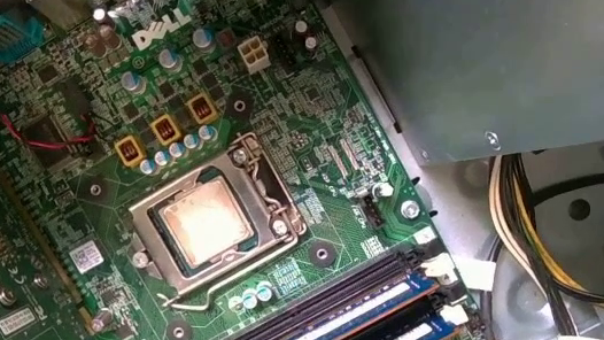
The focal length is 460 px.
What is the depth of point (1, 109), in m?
0.203
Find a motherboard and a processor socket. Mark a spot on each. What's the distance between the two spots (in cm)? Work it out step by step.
Motherboard: pixel (188, 205), depth: about 19.9 cm
Processor socket: pixel (227, 216), depth: about 19.9 cm
Gap in the image plane: about 1.8 cm
Depth gap = 19.9 - 19.9 = 0.0 cm
Distance = sqrt(gap in the image plane^2 + depth gap^2) = sqrt(1.8^2 + 0.0^2) = 1.8 cm
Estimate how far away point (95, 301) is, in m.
0.210
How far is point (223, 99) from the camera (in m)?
0.200
